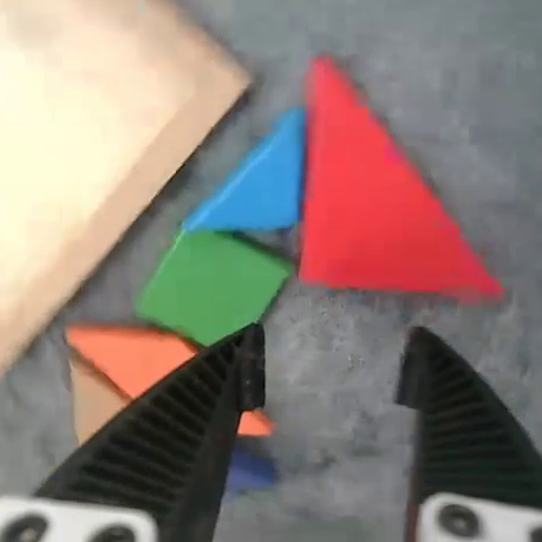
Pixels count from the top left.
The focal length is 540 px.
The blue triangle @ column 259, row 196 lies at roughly 16.0 centimeters from the camera.
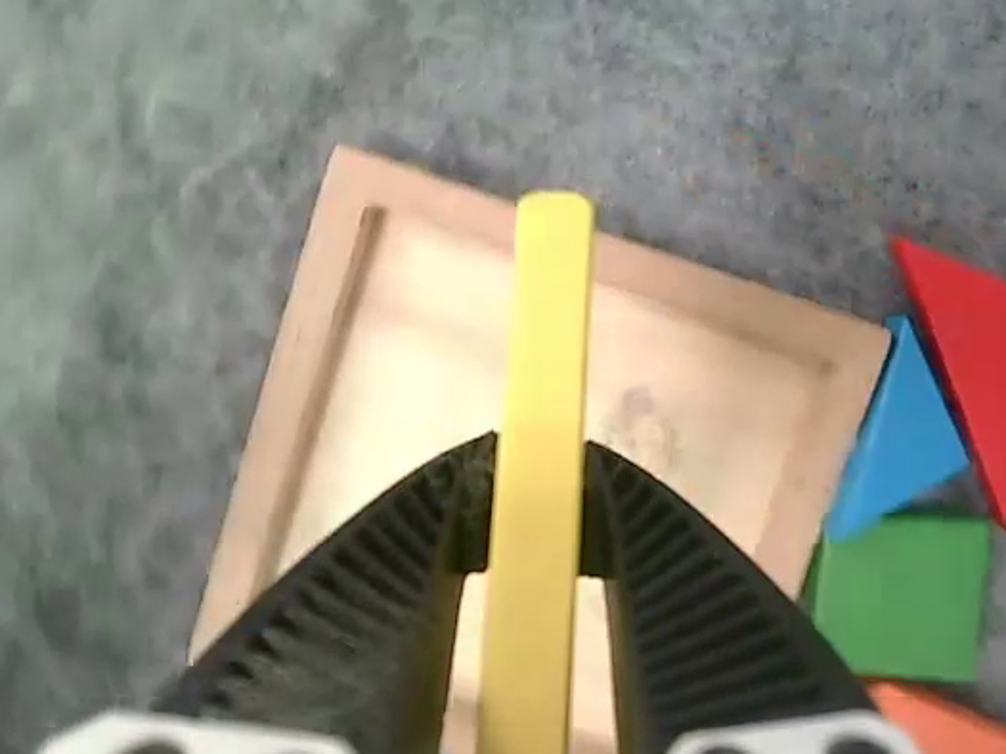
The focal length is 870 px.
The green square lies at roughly 18.5 centimeters from the camera.
